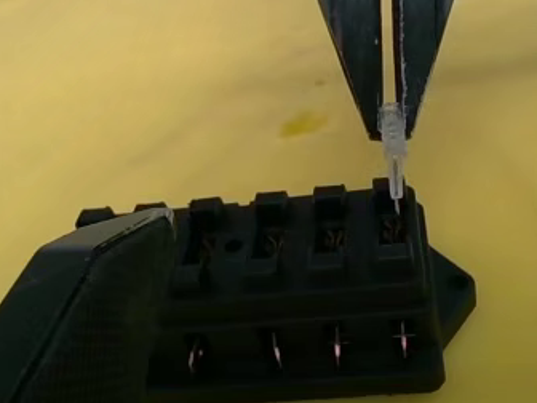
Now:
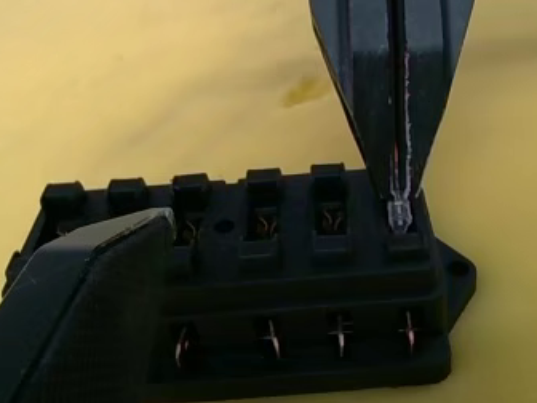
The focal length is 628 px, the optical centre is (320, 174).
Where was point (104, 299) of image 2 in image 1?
on the gripper
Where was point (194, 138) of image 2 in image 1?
[199, 160]
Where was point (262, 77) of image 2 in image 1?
[267, 106]
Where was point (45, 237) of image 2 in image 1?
hidden
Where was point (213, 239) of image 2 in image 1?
[218, 259]
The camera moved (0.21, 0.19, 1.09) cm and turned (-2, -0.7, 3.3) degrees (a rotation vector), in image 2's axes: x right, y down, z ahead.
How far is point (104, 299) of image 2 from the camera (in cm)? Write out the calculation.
In image 1: it moves with the camera, so can't triangulate
Depth by eye: about 7.4 cm
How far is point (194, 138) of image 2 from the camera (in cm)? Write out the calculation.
In image 1: (199, 160)
Lens distortion: small
Without the rotation = (199, 160) rotated by (2, 0.7, -3.3) degrees = (206, 145)
Parallax in x = 206 - 194 = 12 px
Pixels from centre = 206 - 320 = -114 px
Depth = (focal length * move right - pixels from centre * move ahead) / parallax = (628 * 0.21 - (-114) * 1.09) / 12 = (131.88 - (-124.26)) / 12 = 256.14 / 12 = 21.3 cm
